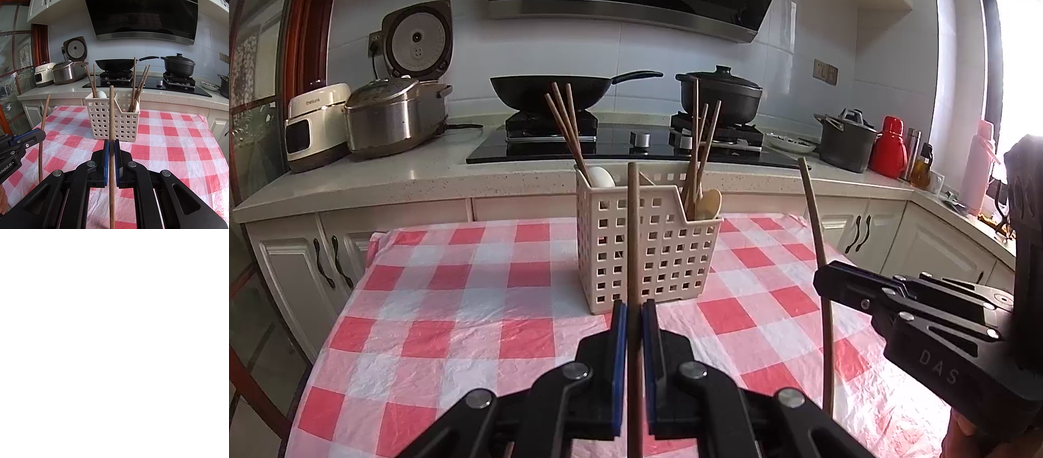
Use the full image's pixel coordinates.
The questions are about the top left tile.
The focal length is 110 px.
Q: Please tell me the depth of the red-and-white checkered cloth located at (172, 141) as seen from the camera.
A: 32.6 cm
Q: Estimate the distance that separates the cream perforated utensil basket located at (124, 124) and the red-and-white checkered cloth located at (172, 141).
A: 18.3 cm
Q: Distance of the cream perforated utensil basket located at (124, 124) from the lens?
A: 31.1 cm
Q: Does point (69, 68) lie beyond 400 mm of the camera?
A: yes
